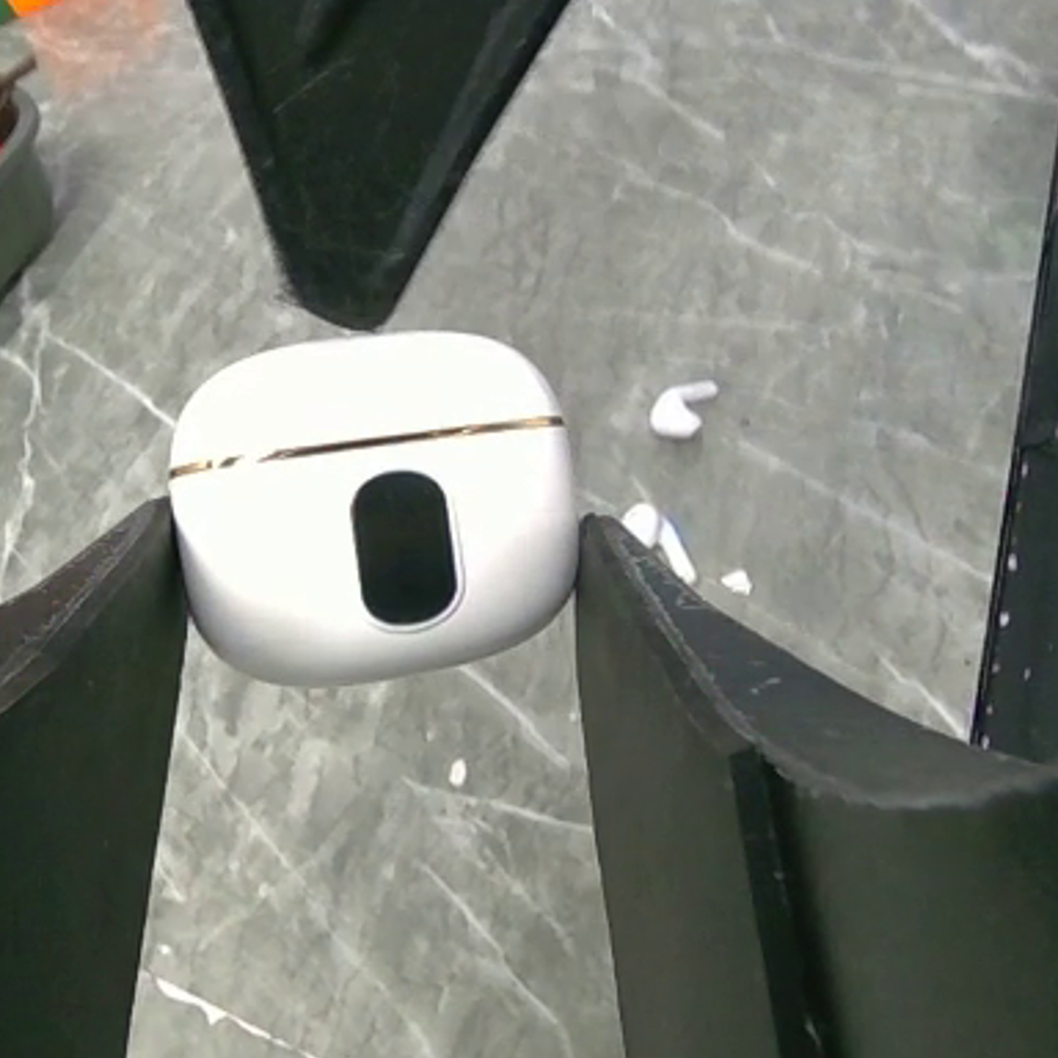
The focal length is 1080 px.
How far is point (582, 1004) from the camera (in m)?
0.273
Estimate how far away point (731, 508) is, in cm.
36.3
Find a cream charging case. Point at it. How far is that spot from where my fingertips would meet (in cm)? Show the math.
Where the fingertips would meet: pixel (391, 537), depth ≈ 14.9 cm
Cream charging case: pixel (367, 486), depth ≈ 13.1 cm
Ahead = object depth - fingertip depth = 13.1 - 14.9 = -1.8 cm
Right of the fingertips ≈ -0.2 cm
Down from the fingertips ≈ -0.8 cm
Total distance = √(ahead² + right² + down²) = √((-1.8)² + (-0.2)² + (-0.8)²) = 2.0 cm
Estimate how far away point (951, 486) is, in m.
0.350
